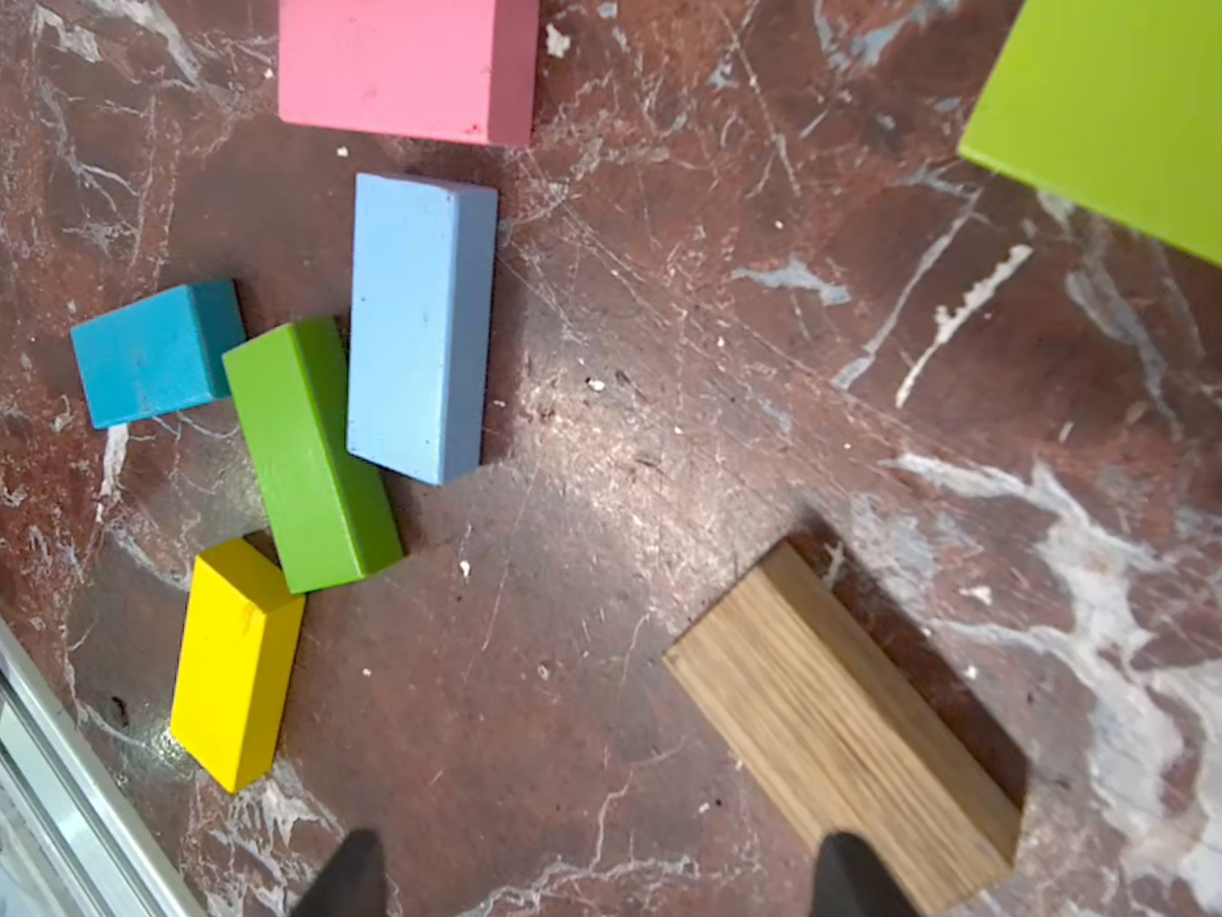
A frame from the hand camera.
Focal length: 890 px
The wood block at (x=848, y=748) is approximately 3.1 cm in width.
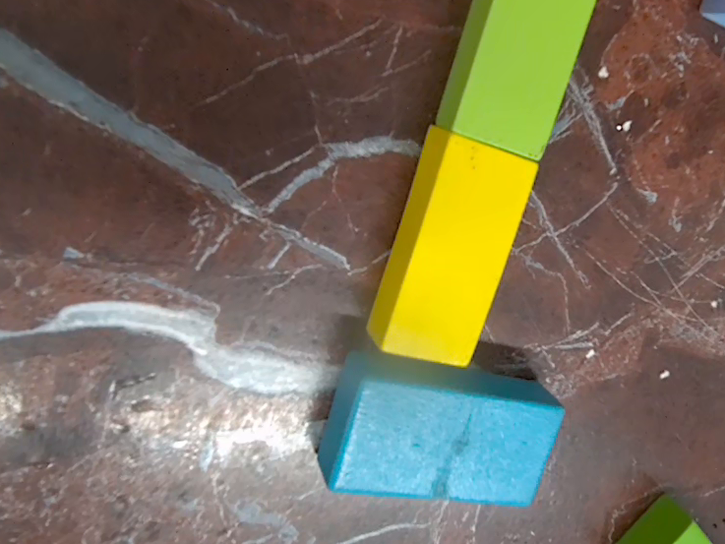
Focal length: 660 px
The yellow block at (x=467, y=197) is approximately 2.7 cm in width.
